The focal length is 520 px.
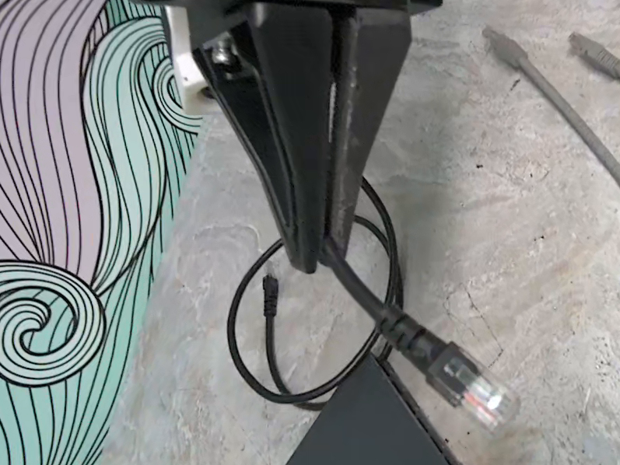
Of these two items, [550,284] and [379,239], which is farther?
[379,239]

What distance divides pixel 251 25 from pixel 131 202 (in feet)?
2.027

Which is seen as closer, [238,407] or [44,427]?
[238,407]

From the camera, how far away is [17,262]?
0.653 metres

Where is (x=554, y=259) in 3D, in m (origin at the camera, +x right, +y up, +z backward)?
(0.134, -0.014, -0.267)

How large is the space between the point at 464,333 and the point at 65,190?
53.3 centimetres

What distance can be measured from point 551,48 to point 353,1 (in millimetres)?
237

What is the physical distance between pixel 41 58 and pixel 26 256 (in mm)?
212

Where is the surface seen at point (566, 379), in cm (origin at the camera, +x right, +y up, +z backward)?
(12.7, -6.9, -23.8)

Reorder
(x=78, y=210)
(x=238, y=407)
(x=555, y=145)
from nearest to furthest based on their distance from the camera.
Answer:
(x=555, y=145) < (x=238, y=407) < (x=78, y=210)

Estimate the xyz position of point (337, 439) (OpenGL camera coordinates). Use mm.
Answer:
(19, -115, -320)

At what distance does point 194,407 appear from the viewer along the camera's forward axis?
1.687 feet

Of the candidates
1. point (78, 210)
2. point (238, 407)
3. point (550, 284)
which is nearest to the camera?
point (550, 284)

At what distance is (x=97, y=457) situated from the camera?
65.0 centimetres

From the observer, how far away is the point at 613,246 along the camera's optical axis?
239mm

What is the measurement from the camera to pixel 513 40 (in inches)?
13.91

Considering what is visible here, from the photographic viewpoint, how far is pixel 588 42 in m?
0.282

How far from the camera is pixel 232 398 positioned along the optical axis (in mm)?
472

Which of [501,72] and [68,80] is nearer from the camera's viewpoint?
[501,72]

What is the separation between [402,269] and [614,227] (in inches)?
6.04

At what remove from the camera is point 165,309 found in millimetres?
638

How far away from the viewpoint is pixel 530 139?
30.8 centimetres

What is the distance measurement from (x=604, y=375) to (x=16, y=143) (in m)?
0.644
